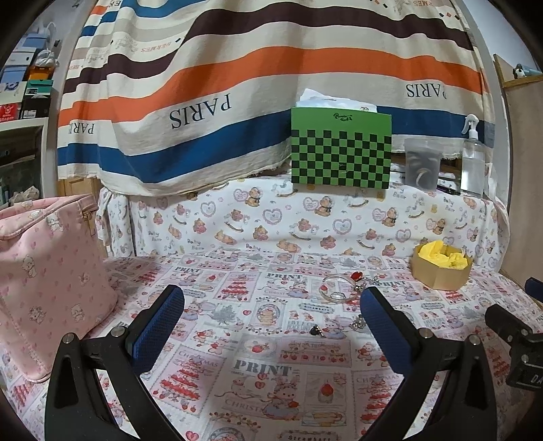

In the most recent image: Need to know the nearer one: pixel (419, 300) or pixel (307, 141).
pixel (419, 300)
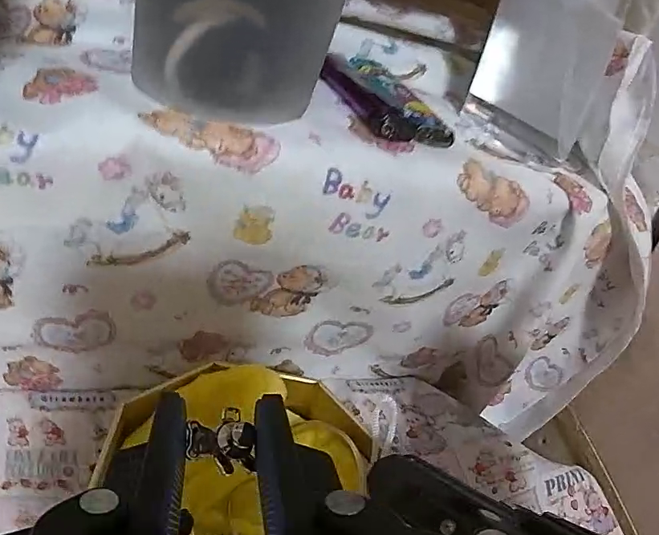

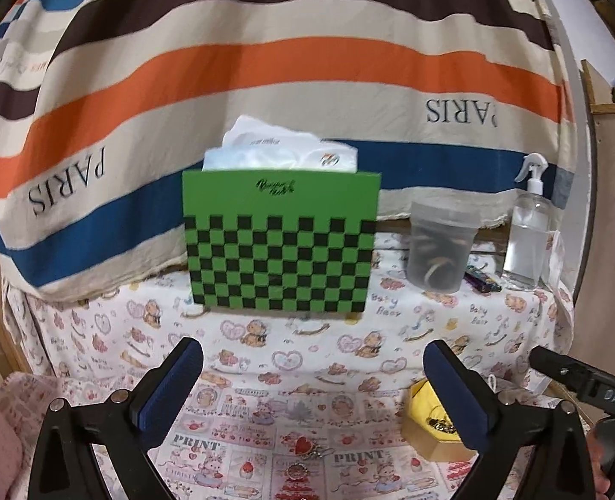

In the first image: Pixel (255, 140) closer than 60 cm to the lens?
yes
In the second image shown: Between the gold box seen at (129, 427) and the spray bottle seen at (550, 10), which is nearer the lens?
the gold box
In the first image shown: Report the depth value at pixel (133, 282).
30.0 cm
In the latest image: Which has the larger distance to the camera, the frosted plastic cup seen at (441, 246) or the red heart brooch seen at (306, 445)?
the frosted plastic cup
